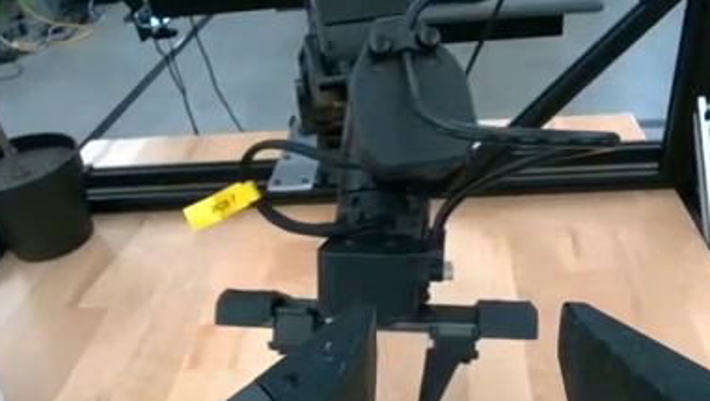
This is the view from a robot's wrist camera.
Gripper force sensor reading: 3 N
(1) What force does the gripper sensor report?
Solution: 3 N
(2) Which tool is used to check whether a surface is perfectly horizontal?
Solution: A spirit level
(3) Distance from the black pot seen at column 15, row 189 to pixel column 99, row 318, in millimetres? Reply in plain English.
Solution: The Euclidean distance from pixel column 99, row 318 to the black pot seen at column 15, row 189 measures 151 mm.
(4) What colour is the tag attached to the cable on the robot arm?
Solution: The tag is yellow.
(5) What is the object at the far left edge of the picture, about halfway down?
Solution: It is a dark, round container that looks like a pot.
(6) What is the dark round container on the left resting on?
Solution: The wooden tabletop
